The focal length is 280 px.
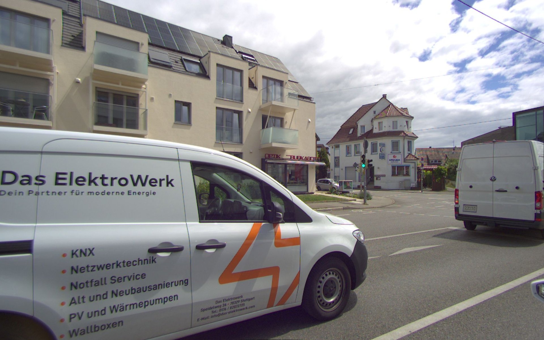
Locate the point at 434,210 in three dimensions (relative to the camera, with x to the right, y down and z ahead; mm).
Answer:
(8053, 1850, 14018)

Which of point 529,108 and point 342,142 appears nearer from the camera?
point 529,108

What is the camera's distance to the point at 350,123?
46695 millimetres

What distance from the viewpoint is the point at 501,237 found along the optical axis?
23.9 feet

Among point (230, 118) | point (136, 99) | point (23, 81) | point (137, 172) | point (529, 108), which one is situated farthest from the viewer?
point (529, 108)

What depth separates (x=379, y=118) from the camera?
41.5 meters

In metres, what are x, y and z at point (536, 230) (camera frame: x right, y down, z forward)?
(6.91, 1.48, 7.34)

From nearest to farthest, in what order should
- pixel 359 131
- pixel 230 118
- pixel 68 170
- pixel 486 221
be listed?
1. pixel 68 170
2. pixel 486 221
3. pixel 230 118
4. pixel 359 131

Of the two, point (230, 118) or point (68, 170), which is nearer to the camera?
point (68, 170)

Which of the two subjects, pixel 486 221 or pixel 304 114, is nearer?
pixel 486 221

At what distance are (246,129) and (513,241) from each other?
50.9 ft

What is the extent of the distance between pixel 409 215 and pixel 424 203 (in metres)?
7.36

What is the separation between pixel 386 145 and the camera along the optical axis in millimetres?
40254

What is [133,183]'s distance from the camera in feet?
6.81

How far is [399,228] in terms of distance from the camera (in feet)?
27.8

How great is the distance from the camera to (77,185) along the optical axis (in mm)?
1880

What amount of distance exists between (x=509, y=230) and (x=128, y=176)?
409 inches

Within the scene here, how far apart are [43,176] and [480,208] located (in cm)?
921

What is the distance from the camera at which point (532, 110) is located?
107 ft

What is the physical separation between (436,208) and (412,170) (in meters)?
26.9

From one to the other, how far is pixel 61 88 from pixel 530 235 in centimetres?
1886

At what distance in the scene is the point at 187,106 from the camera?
17318mm

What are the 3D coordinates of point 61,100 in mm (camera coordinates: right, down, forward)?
(-10173, -3282, 13354)
